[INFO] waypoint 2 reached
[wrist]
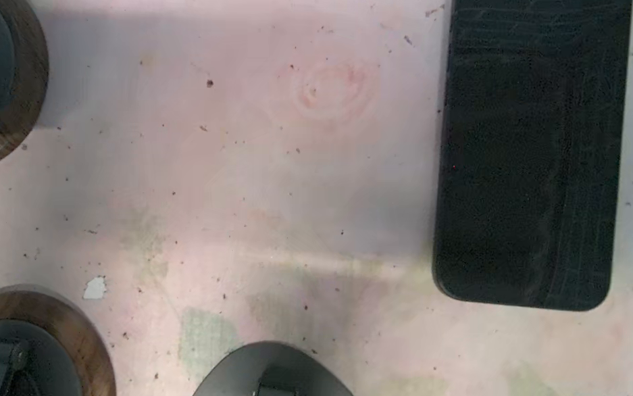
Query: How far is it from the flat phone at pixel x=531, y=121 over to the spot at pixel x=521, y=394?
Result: approx 11.2 centimeters
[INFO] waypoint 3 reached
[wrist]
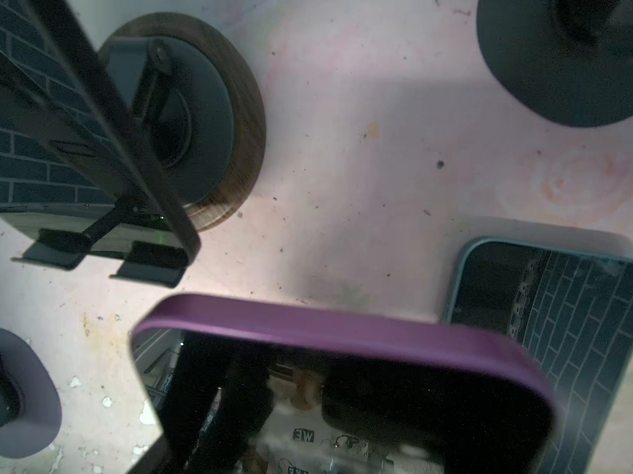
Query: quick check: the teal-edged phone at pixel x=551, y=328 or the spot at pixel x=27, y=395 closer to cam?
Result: Closer: the teal-edged phone at pixel x=551, y=328
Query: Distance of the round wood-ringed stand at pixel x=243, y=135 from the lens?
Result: Estimated at 12.1 centimeters.
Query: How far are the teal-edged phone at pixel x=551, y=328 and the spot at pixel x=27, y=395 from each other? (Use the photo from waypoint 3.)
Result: That's roughly 29.7 centimeters.
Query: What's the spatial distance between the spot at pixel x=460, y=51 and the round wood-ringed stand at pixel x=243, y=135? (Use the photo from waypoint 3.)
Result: approx 9.7 centimeters
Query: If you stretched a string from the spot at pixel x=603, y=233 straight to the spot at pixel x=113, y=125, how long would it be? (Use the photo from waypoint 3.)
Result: roughly 17.5 centimeters
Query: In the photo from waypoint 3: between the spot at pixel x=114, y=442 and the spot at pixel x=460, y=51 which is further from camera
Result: Looks like the spot at pixel x=114, y=442.
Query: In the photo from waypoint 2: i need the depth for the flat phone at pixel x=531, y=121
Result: I'd estimate 21.6 centimeters.
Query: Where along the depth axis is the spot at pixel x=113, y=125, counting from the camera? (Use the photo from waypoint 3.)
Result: Approximately 5.5 centimeters.
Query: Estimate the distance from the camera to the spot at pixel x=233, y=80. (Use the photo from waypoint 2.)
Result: Around 21.8 centimeters.
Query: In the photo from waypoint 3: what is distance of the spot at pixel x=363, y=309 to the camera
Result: Maybe 13.1 centimeters.
